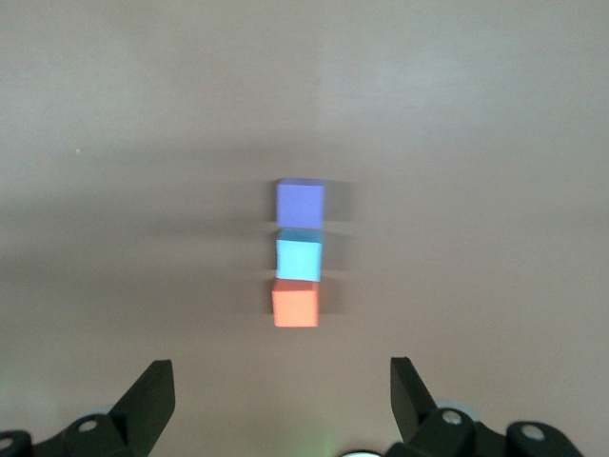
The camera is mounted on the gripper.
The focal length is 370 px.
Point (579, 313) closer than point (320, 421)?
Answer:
Yes
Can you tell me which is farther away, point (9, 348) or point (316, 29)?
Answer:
point (9, 348)
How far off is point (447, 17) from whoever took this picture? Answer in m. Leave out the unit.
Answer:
0.481
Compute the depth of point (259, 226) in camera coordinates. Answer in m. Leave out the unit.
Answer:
0.589
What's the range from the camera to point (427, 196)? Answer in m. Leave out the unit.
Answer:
0.556
